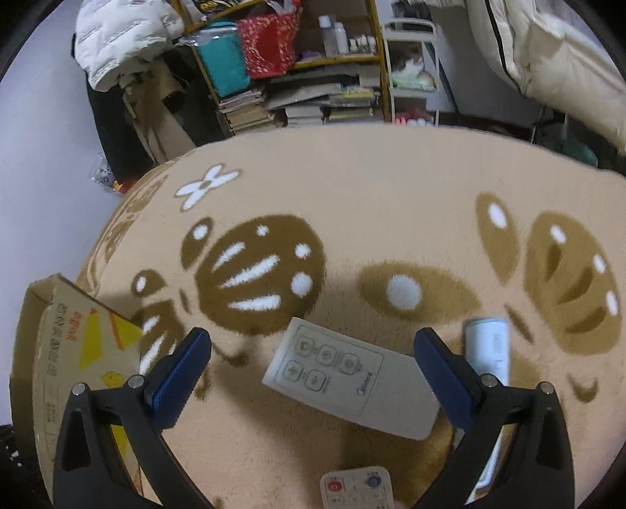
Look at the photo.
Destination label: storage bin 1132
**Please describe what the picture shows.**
A dark two-fingered gripper with blue pads is held over a tan fabric with brown and white patterns, on which lie several white items and an open box, with cluttered shelves in the background.

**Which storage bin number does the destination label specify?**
Bin 1132

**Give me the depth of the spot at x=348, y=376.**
129 mm

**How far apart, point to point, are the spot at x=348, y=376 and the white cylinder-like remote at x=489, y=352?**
88 mm

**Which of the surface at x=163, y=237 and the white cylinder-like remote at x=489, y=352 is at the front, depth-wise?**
the white cylinder-like remote at x=489, y=352

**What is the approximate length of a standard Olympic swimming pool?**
50 metres

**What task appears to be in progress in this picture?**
A gripper appears to be reaching toward the white items lying on the tan fabric, possibly to pick one up.

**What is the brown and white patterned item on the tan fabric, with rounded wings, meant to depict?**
A butterfly

